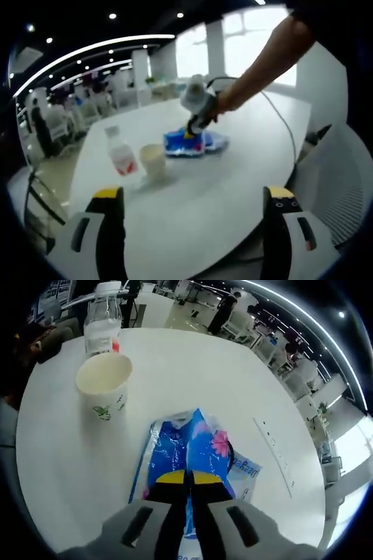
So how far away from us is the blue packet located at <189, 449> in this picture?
12.3 centimetres.
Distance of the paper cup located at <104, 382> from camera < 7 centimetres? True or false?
False.
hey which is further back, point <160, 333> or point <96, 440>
Point <160, 333>.
